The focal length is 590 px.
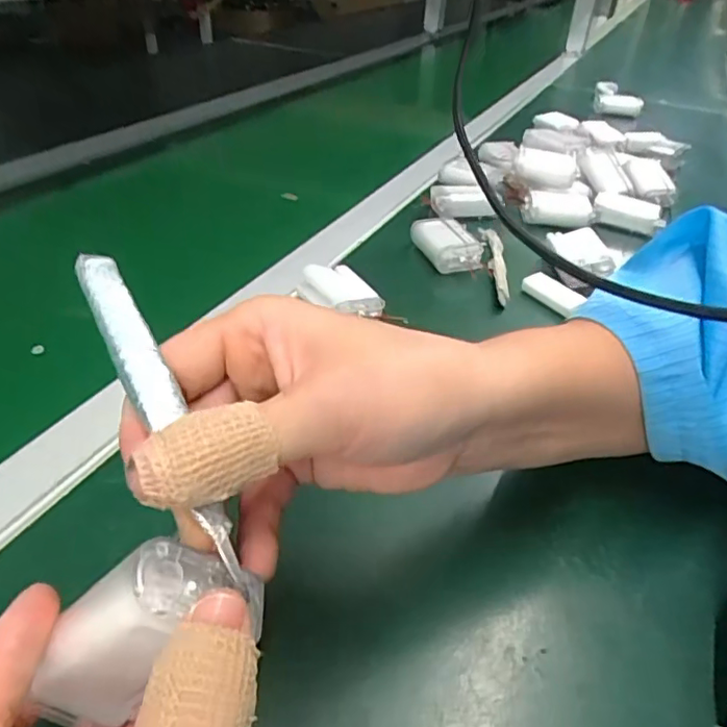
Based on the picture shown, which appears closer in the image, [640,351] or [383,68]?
[640,351]

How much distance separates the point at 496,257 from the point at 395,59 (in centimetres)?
91.6

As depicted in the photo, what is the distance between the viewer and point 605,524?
0.28m

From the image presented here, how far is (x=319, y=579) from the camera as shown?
29.0 centimetres

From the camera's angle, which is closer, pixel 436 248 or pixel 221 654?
pixel 221 654

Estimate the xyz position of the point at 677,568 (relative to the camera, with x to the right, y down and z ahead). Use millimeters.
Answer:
(142, 93, 268)

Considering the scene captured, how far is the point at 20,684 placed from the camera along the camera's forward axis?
5.77 inches

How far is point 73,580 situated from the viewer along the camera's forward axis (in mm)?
263

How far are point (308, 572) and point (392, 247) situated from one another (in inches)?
11.85

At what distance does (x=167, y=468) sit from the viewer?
0.483ft

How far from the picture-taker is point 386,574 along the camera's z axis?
295mm

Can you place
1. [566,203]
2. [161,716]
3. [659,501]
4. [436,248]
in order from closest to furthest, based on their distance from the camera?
[161,716] → [659,501] → [436,248] → [566,203]

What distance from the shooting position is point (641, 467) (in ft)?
0.97

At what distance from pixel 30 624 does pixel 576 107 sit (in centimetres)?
120.7

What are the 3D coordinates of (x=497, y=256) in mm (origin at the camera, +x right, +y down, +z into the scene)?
(110, -88, 484)

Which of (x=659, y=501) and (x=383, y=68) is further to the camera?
(x=383, y=68)

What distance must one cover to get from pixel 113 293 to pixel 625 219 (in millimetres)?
511

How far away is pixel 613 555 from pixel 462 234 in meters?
0.29

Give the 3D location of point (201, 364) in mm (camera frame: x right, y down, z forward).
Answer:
(-50, 0, 183)

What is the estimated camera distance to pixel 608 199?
1.930ft

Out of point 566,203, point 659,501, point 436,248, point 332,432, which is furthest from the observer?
point 566,203

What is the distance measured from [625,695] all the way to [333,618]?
0.430ft

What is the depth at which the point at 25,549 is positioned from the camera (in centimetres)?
25.4
